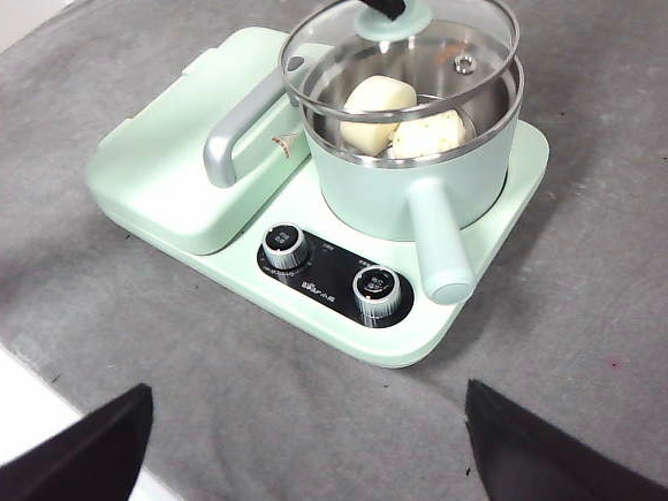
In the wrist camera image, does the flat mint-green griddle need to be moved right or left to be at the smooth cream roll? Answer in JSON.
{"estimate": "right"}
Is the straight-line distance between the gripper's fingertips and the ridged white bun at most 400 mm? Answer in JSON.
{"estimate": true}
